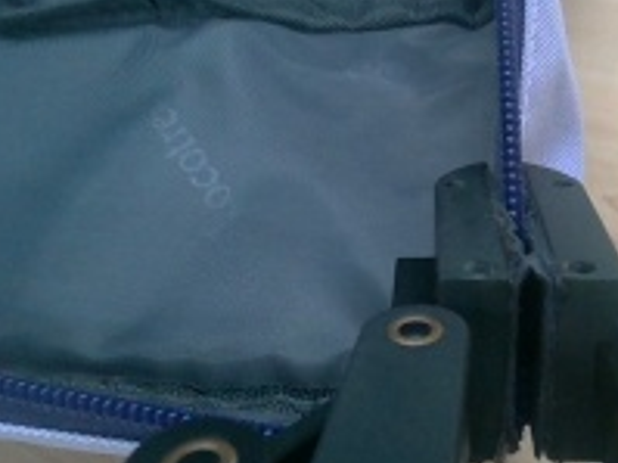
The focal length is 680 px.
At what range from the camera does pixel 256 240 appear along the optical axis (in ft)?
0.534

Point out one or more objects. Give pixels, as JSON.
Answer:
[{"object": "zipper", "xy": [504, 45]}]

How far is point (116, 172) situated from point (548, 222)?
0.410 feet

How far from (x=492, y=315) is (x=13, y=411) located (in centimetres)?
7.4

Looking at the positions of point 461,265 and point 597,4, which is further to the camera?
point 597,4

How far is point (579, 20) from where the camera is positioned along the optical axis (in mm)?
171

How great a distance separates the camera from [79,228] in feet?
0.576

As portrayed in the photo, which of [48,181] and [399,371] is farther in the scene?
[48,181]

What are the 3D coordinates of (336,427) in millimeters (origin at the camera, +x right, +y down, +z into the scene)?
(3, 17, 60)

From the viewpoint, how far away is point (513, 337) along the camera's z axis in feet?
0.252

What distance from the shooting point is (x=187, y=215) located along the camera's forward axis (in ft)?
0.564

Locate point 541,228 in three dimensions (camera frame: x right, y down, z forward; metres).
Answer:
(0.030, 0.000, 0.083)

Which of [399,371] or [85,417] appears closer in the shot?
[399,371]

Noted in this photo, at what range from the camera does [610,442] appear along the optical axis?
0.071 meters

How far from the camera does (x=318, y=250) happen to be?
0.506 feet

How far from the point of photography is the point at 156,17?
20.4 centimetres

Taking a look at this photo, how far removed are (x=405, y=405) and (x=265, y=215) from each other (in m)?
0.107

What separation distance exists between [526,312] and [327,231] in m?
0.080
